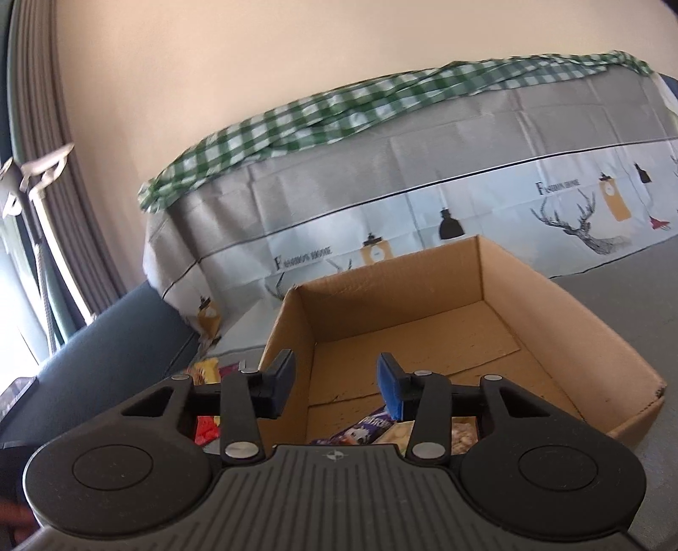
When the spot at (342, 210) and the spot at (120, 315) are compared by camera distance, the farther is the spot at (342, 210).
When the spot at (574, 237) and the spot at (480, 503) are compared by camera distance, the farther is the spot at (574, 237).
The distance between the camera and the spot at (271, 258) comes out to 68.1 cm.
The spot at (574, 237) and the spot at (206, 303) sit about 81.6 cm from each other.
